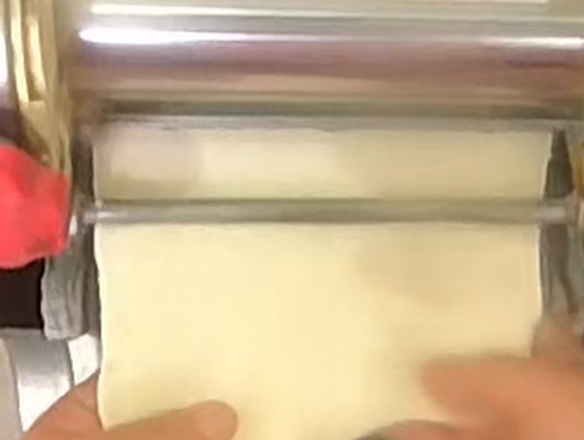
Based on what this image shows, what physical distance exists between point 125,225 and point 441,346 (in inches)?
4.85

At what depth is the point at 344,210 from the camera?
16.35 inches

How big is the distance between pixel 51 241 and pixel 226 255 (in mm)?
96

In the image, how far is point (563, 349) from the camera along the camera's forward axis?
407 mm

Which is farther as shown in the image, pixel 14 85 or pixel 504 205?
pixel 504 205

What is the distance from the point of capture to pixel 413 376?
397mm

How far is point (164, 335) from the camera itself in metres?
0.40

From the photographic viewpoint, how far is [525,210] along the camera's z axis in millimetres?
409

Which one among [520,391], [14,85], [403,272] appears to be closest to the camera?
[14,85]

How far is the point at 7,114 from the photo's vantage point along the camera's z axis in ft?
1.10

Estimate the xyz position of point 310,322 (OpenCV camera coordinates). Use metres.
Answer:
(0.007, 0.038, 0.406)

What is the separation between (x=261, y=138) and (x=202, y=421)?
0.349 ft

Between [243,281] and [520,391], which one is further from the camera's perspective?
[243,281]

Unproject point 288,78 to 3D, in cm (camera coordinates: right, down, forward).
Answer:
(-0.1, -5.2, 40.6)

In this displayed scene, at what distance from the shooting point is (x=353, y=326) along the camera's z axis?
40.4 cm

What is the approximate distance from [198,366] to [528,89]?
156 millimetres

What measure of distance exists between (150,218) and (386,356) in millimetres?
100

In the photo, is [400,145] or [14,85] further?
[400,145]

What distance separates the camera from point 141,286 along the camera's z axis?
40.4 cm

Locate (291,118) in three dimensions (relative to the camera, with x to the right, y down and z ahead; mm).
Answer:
(0, -38, 416)

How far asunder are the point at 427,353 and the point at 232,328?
0.235ft

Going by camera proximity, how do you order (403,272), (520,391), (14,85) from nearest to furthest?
(14,85) → (520,391) → (403,272)

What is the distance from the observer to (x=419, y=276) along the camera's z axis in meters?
0.41
